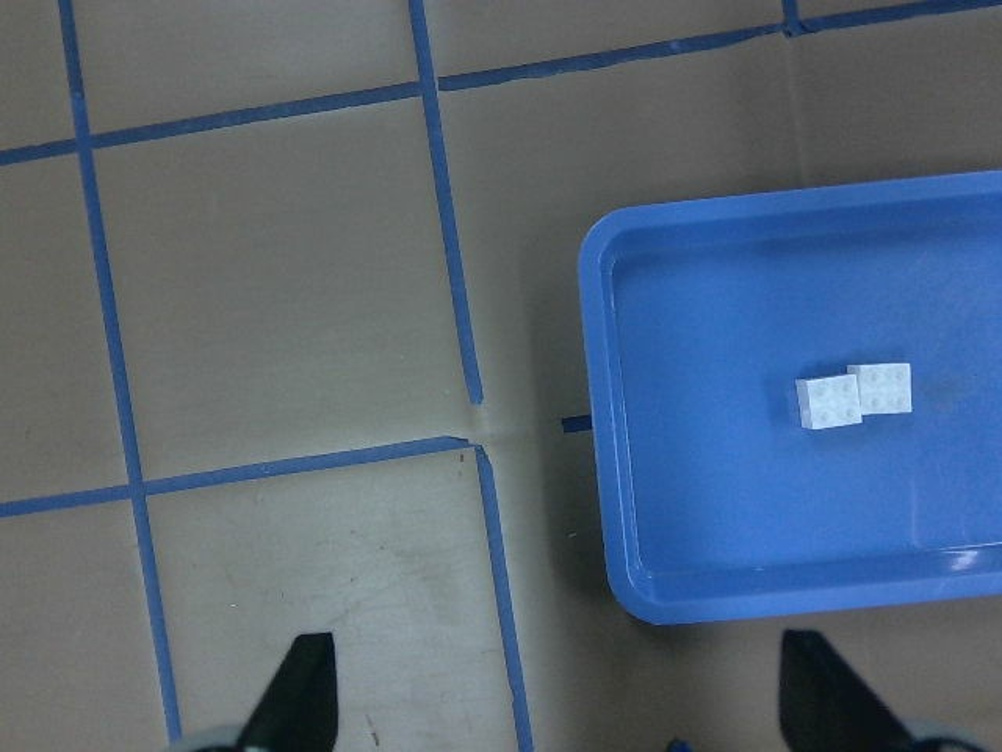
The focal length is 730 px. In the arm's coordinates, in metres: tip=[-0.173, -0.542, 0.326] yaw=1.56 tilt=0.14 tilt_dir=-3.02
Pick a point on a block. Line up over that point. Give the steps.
Block: pixel (830, 400)
Where the gripper would land: (537, 474)
Gap right in the picture ≈ 0.190 m
Gap up in the picture ≈ 0.046 m
Picture right, in the arm's axes = (cos(yaw), sin(yaw)) = (cos(1.56), sin(1.56)) = (0.011, 1.000)
Picture up, in the arm's axes = (-sin(yaw), cos(yaw)) = (-1.000, 0.011)
Move = gap right · picture right + gap up · picture up = 0.190 · (0.011, 1.000) + 0.046 · (-1.000, 0.011) = (-0.044, 0.191) m
Target = tip + move = (-0.173, -0.542) + (-0.044, 0.191) = (-0.217, -0.351) m
Distance to move = √((-0.044)² + 0.191²) = 0.196 m
Lined up already (within 0.02 m)? 0.196 ≥ 0.02, so no
